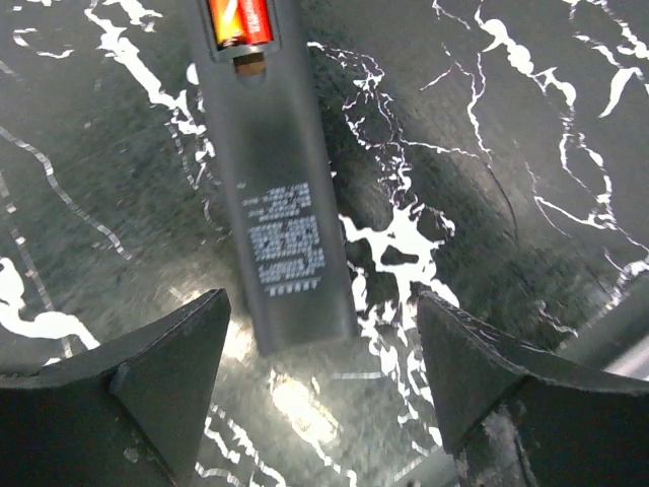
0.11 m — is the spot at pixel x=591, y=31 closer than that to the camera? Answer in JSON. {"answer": false}
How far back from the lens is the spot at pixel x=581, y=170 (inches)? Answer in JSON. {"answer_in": 7.0}
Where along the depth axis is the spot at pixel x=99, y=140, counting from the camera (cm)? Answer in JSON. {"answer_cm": 17.2}
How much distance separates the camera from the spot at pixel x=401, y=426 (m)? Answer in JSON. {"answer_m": 0.198}
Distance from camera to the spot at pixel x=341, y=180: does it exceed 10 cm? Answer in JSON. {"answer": true}
